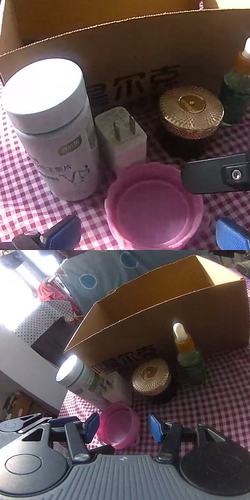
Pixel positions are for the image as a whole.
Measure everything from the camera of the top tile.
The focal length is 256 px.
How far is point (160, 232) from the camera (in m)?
0.18
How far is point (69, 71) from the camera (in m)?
0.13
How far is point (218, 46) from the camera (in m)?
0.21
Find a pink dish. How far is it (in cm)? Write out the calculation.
Position in the image: (155, 213)
Opposite edges: (120, 172), (182, 247)
Size in pixels = sqrt((182 - 120)^2 + (247 - 172)^2) = 97 px
True size ≈ 7.0 cm
Distance from the camera = focal length * true size / size in pixels = 256 * 7.0 / 97 = 18.5 cm
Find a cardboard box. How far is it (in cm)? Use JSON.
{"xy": [148, 38], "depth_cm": 17.9}
